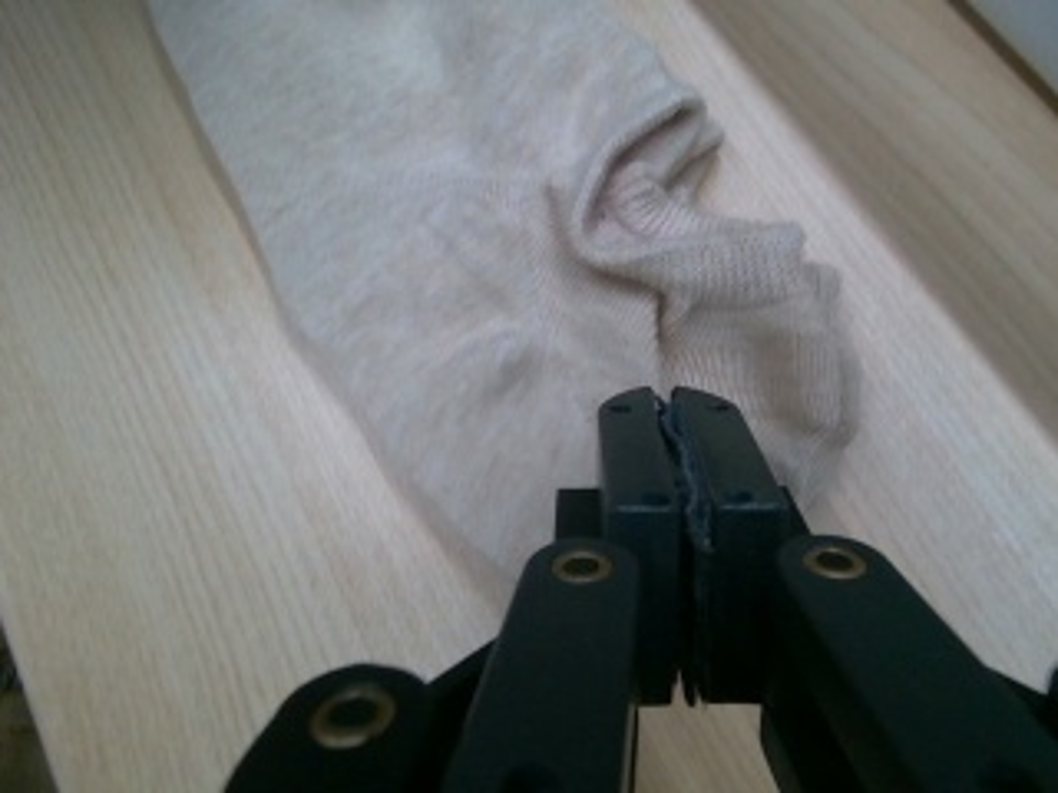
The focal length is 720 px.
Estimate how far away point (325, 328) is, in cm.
13.9
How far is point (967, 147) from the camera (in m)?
0.143
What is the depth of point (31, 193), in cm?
15.2
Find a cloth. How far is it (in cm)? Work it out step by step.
Location: (464, 143)
Endpoints: (295, 331), (715, 145)
Size in pixels = √((715 − 295)² + (331 − 145)²) = 459 px
True size ≈ 9.1 cm
Distance = focal length × true size ÷ size in pixels = 720 × 9.1 ÷ 459 = 14.3 cm
